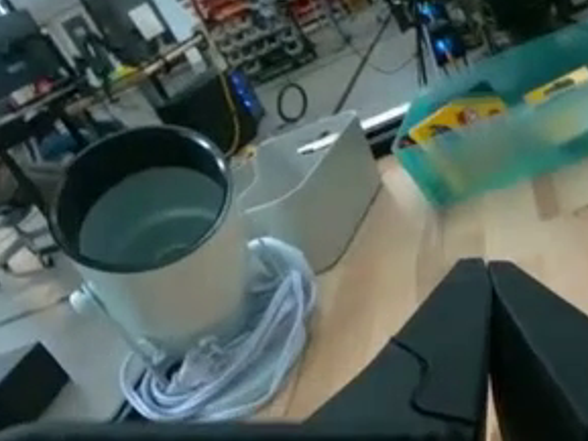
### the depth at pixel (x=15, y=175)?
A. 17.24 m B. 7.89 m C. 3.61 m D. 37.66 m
C. 3.61 m

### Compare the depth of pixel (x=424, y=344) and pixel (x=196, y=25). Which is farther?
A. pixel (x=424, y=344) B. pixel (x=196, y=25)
B. pixel (x=196, y=25)

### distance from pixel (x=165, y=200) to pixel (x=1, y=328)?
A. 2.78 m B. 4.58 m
A. 2.78 m

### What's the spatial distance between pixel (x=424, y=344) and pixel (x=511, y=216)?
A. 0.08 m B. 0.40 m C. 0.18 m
B. 0.40 m

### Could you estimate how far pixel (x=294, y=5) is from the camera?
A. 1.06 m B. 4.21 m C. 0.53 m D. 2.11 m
B. 4.21 m

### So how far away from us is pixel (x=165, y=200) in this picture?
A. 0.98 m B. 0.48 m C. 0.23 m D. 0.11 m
B. 0.48 m

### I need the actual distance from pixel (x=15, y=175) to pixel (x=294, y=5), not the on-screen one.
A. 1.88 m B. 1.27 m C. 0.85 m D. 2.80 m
A. 1.88 m

